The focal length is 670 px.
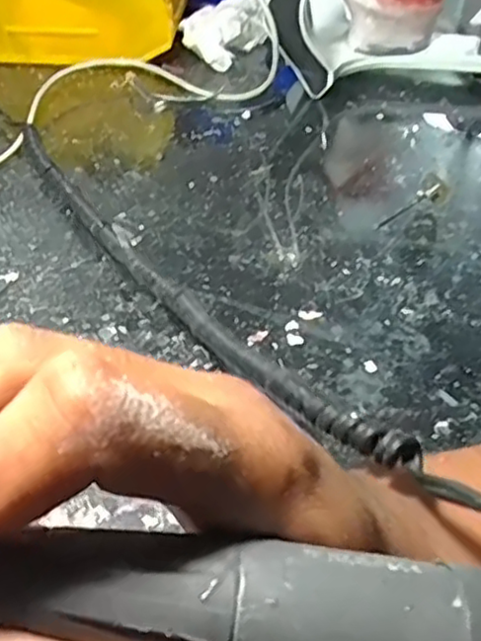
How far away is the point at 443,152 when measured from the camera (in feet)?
1.509

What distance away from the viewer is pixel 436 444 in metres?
0.293

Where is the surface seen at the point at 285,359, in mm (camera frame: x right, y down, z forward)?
(22, 19, 326)

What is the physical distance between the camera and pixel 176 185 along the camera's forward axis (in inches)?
16.99

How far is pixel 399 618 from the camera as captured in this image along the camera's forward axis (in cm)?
11.7

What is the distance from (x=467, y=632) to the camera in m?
0.115

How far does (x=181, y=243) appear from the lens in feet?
1.279

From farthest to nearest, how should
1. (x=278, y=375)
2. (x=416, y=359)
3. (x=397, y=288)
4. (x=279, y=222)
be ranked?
1. (x=279, y=222)
2. (x=397, y=288)
3. (x=416, y=359)
4. (x=278, y=375)

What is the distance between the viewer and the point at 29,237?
39.1 centimetres

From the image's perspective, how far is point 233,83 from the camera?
0.542 meters

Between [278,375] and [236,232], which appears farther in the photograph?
[236,232]

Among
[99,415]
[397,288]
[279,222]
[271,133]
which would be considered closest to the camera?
[99,415]

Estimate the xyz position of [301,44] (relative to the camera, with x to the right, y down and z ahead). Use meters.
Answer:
(0.041, -0.188, 0.473)

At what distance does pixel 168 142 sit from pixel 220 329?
0.752 feet

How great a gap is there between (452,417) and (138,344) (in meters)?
0.151

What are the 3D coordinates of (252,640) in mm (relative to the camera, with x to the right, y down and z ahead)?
(2, 55, 112)

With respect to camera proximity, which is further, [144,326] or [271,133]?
[271,133]

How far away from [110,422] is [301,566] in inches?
1.81

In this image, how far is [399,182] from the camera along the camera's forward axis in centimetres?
43.5

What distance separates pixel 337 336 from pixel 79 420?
0.813 ft

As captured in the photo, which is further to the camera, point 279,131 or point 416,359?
point 279,131

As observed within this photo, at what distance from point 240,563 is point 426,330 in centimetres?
24.5

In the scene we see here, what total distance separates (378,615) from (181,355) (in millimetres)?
218
